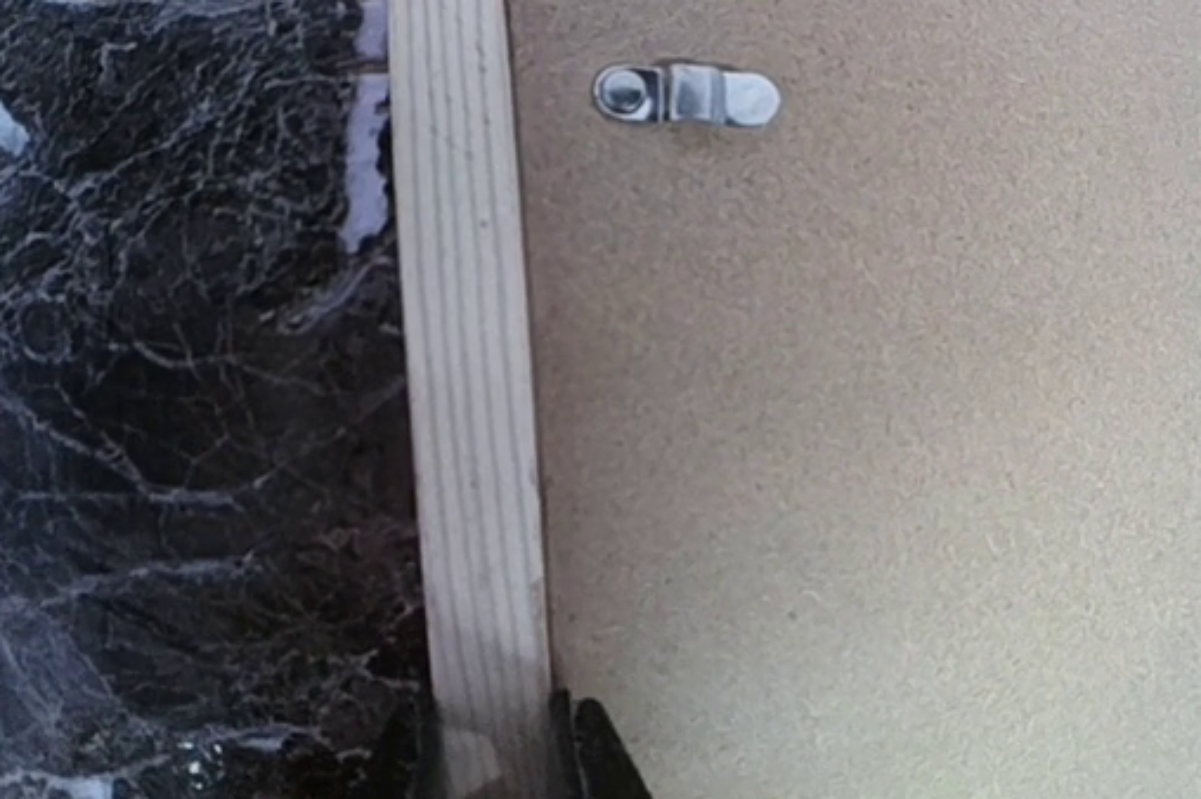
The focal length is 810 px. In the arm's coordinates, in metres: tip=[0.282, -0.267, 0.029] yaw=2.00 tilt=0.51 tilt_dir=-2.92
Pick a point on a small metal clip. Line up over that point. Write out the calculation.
Small metal clip: at (677, 91)
Going straight down, the gripper lands at: (490, 703)
Error right in the image ≈ 0.028 m
Error up in the image ≈ 0.084 m
Image right, in the arm's axes = (cos(yaw), sin(yaw)) = (cos(2.00), sin(2.00)) = (-0.416, 0.909)
Image up, in the arm's axes = (-sin(yaw), cos(yaw)) = (-0.909, -0.416)
Move = error right · image right + error up · image up = 0.028 · (-0.416, 0.909) + 0.084 · (-0.909, -0.416) = (-0.088, -0.009) m
Target = tip + move = (0.282, -0.267) + (-0.088, -0.009) = (0.194, -0.276) m
Length of the move = √((-0.088)² + (-0.009)²) = 0.088 m
Lined up already (within 0.02 m)? 0.088 ≥ 0.02, so no
